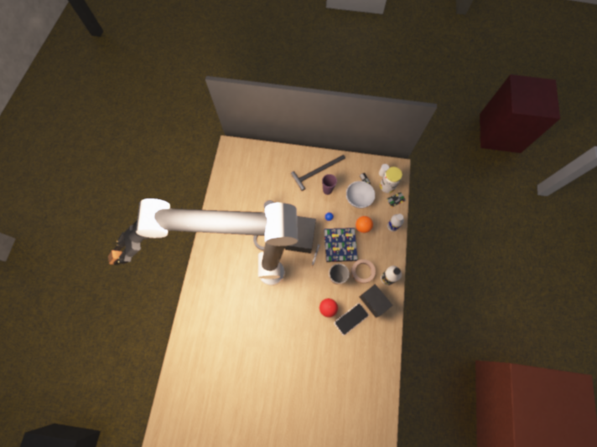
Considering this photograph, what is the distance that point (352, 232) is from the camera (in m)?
1.65

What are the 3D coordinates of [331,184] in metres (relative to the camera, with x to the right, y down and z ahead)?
(0.164, -0.192, 1.727)

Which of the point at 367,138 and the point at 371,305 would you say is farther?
the point at 367,138

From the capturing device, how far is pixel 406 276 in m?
2.33

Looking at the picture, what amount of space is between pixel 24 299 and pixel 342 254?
6.976ft

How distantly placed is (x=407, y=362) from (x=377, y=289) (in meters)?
0.93

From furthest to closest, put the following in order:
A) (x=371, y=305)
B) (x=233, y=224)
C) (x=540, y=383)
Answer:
(x=540, y=383), (x=371, y=305), (x=233, y=224)

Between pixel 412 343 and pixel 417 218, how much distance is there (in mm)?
854

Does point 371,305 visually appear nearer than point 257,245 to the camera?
Yes

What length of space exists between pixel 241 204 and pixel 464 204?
5.471ft

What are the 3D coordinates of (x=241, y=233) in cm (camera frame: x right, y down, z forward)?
(-16.1, 2.7, 99.8)

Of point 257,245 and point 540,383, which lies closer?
point 257,245

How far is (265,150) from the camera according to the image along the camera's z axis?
72.03 inches

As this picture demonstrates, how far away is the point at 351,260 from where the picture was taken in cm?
161.7

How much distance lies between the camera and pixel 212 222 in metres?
1.01

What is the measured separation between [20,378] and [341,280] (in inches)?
81.63

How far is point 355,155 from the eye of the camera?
1817 millimetres

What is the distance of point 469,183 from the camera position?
2.56m

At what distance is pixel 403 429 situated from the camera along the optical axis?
2.04 metres

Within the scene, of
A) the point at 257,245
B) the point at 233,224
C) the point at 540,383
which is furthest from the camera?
the point at 540,383

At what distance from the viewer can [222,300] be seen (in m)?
1.57

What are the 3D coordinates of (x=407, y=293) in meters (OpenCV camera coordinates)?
(0.716, 0.461, 2.298)

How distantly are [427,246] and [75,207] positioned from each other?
2.49m
